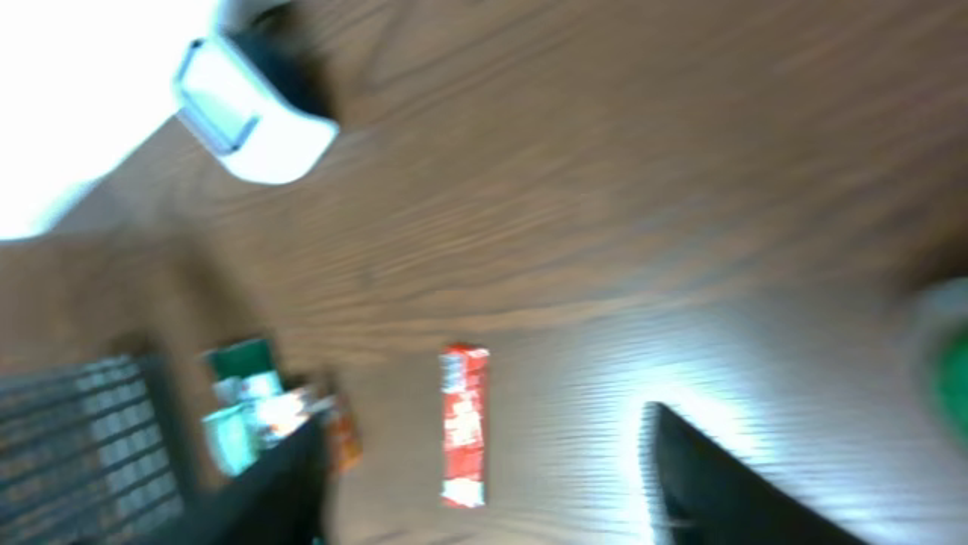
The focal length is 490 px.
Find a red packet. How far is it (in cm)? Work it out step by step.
Position in the image: (462, 356)
Endpoints: (443, 426), (483, 426)
Apparent size = 483 - 443 = 40 px
True size ~ 3.7 cm
Distance from the camera = focal length * true size / apparent size = 490 * 3.7 / 40 = 45.3 cm
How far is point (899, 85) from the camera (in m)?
0.244
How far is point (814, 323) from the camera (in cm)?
28.2
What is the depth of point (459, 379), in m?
0.421
